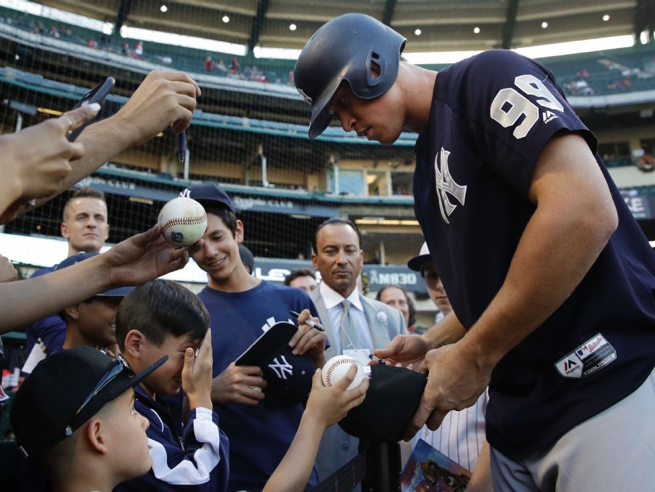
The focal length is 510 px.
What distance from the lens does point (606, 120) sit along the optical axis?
28639 mm

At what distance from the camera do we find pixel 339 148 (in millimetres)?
29353

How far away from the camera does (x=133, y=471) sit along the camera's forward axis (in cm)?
156

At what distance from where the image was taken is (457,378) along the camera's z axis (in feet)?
4.44

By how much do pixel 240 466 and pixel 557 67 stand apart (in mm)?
36174

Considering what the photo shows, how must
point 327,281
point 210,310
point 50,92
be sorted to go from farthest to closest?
point 50,92
point 327,281
point 210,310

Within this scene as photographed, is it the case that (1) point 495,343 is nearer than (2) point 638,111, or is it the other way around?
(1) point 495,343

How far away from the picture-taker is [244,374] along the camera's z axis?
220 cm

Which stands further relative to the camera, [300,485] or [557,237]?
[300,485]

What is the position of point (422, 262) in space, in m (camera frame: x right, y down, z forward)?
(0.75, 0.13, 4.03)

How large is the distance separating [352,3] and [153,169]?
48.5 feet

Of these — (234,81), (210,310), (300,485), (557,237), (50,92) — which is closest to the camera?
(557,237)

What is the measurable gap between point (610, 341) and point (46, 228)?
74.7 feet

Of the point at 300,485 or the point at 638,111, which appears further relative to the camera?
the point at 638,111

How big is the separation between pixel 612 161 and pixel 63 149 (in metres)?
31.0

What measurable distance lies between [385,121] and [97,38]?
30417 millimetres

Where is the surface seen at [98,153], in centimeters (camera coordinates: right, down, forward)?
(-64, -26, 143)

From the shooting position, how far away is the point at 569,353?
4.40 ft

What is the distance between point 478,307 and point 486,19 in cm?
3332

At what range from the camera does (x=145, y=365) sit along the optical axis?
2.06m

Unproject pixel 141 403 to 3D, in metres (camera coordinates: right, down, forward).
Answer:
(-0.68, 0.58, 1.86)

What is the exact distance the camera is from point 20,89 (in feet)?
67.6

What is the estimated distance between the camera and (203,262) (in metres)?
2.85
